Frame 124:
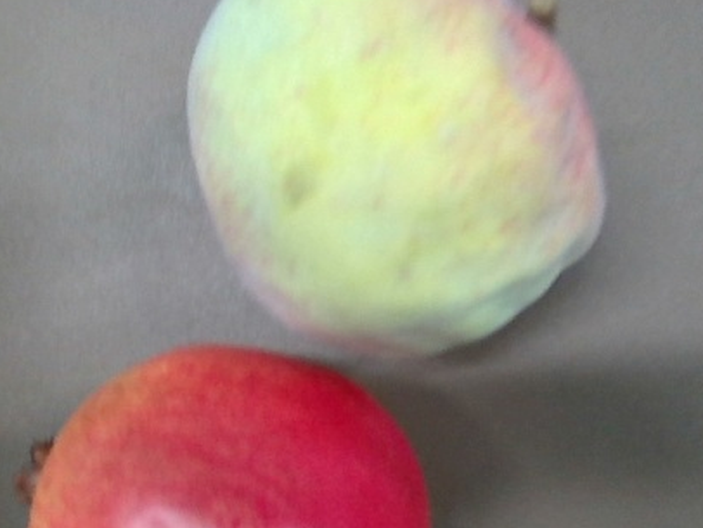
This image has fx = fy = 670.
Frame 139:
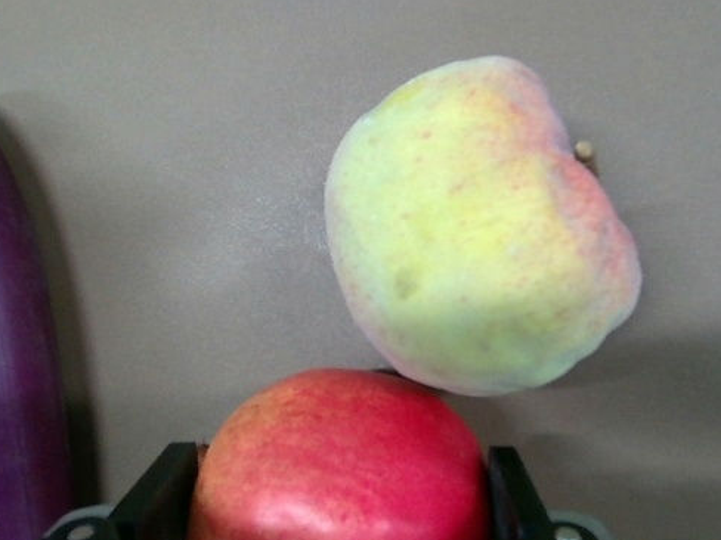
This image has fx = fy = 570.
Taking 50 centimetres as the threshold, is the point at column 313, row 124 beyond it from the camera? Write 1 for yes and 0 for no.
0

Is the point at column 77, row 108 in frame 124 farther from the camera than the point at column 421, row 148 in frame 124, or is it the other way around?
The point at column 77, row 108 in frame 124 is deeper.

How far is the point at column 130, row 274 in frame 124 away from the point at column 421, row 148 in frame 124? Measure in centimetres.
Straight line: 10.2 centimetres.

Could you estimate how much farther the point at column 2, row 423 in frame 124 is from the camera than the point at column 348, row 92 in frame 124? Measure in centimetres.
7.3 centimetres.

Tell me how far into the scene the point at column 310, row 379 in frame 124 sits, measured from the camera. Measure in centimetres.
12.5 centimetres.

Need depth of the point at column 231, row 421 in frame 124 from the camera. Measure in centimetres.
Roughly 11.2 centimetres.

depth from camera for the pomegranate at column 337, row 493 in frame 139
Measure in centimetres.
Approximately 12.1 centimetres.

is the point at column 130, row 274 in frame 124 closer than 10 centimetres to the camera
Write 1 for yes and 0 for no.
0

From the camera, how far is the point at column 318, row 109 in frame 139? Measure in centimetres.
It's roughly 19.4 centimetres from the lens.

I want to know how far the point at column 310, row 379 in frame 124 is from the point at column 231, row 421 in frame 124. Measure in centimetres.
The distance is about 1.9 centimetres.

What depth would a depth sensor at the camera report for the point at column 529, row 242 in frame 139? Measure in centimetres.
The depth is 10.8 centimetres.

